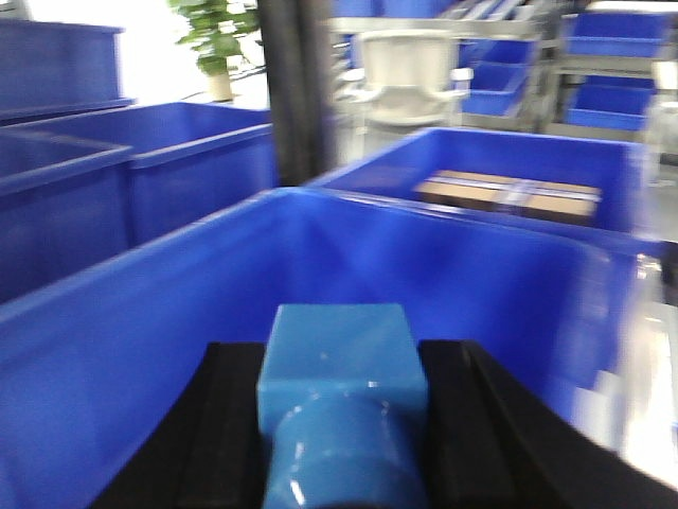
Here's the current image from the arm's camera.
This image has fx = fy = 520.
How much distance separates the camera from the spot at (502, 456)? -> approx. 82 millimetres
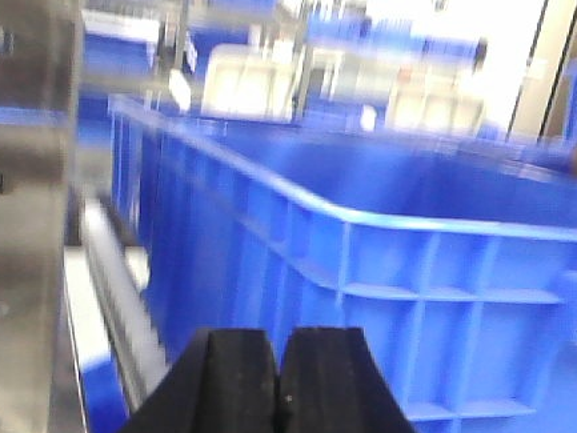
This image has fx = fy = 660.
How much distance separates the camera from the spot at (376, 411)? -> approx. 90 millimetres
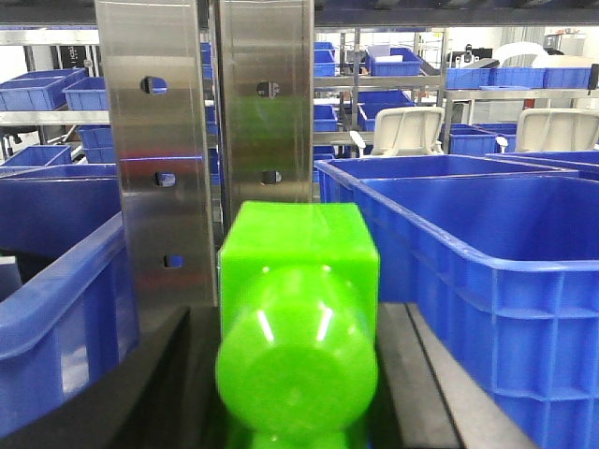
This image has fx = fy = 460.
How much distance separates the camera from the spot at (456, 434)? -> approx. 69 millimetres
